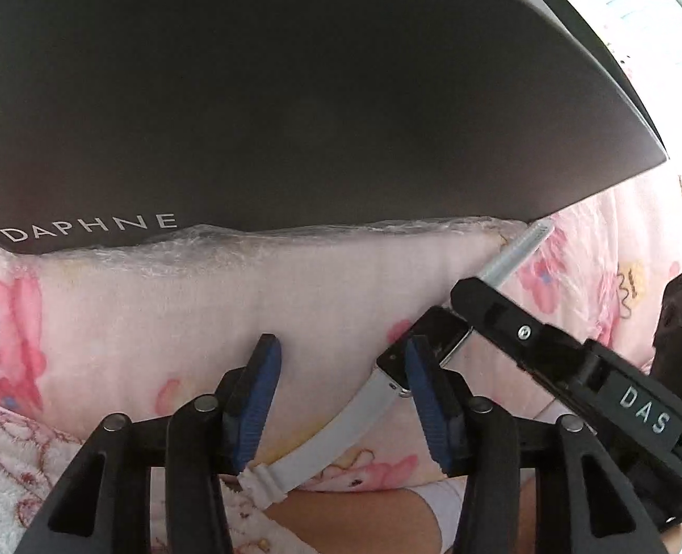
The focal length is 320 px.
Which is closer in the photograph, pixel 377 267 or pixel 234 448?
pixel 234 448

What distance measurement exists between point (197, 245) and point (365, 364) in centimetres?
8.6

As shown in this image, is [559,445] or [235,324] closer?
[559,445]

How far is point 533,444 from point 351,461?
0.08 metres

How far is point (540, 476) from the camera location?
6.5cm

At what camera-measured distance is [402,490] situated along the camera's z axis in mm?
120

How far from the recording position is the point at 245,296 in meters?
0.13

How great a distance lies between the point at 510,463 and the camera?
5.8 centimetres

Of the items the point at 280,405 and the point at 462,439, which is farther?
the point at 280,405

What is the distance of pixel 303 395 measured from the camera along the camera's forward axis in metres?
0.13

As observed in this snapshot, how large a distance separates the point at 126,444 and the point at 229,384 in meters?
0.04

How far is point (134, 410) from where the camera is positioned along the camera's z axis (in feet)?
0.35

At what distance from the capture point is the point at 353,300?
0.14 metres

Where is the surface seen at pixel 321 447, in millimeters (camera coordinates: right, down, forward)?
(-8, 68, 117)

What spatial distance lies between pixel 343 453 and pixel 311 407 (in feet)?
0.08

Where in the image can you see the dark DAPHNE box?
(238, 92)

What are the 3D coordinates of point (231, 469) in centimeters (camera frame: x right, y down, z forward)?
(-2.8, 4.9, 6.8)

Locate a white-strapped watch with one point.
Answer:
(369, 407)

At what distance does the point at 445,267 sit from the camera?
14.8 centimetres
